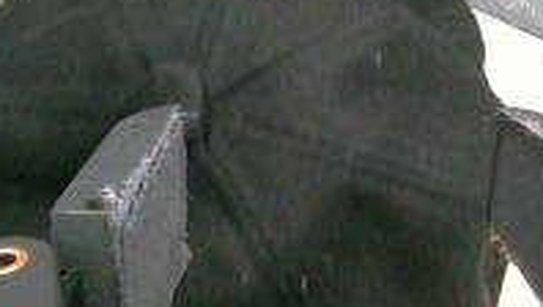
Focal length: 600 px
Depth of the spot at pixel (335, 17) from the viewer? ~6.1 inches
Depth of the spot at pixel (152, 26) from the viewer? ~6.1 inches
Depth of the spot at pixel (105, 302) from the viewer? ~2.9 inches
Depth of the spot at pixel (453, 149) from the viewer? ~6.1 inches
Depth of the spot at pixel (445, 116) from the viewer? ~6.2 inches
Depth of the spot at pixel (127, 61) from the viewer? ~6.0 inches
